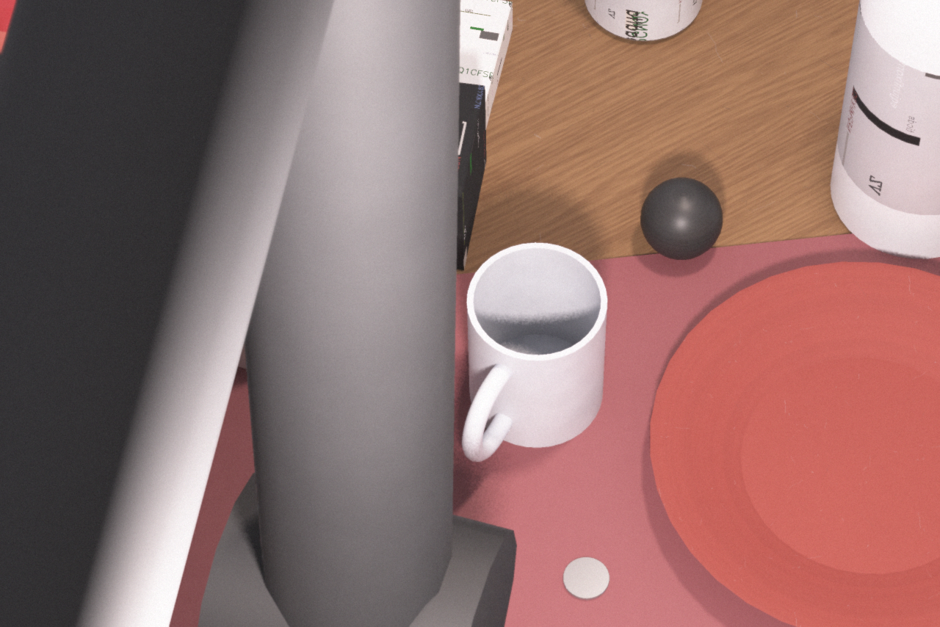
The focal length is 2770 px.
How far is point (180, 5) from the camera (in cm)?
66.1
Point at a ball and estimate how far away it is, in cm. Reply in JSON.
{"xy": [681, 218], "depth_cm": 141.7}
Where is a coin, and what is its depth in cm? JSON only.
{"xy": [586, 578], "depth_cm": 134.8}
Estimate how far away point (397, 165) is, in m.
0.890
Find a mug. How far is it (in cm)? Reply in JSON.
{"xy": [536, 321], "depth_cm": 141.1}
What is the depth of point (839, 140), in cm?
143.0
